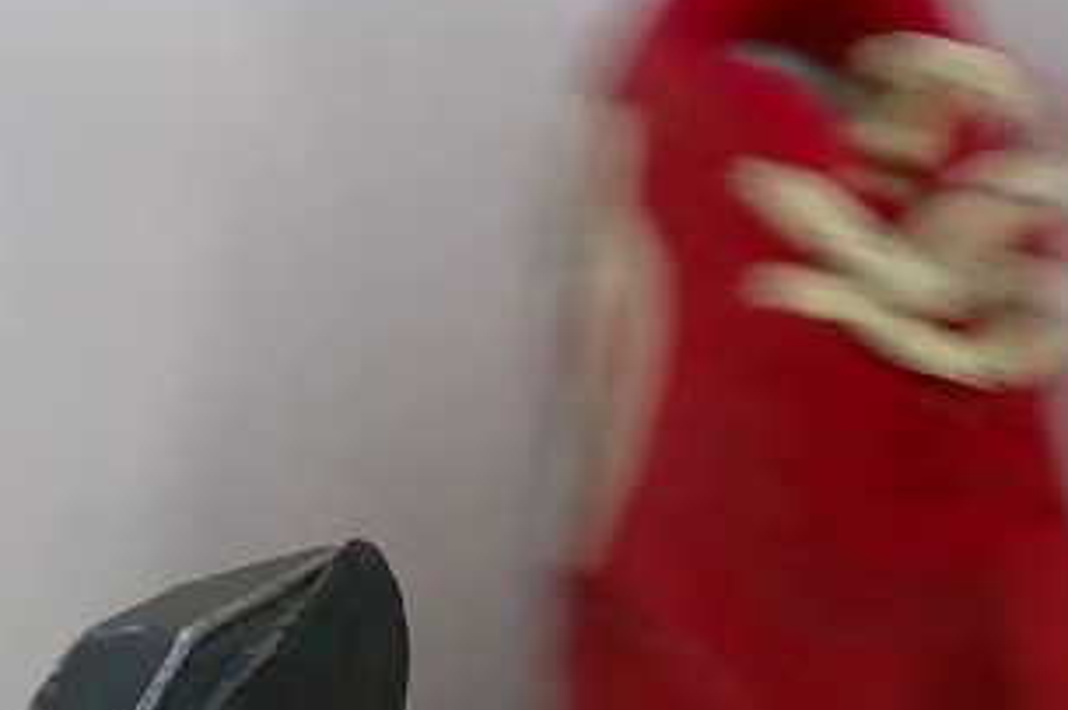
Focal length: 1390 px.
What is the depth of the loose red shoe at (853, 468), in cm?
16.8
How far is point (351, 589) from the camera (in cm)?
8.8
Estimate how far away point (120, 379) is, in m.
0.16
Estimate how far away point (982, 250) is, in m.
0.16
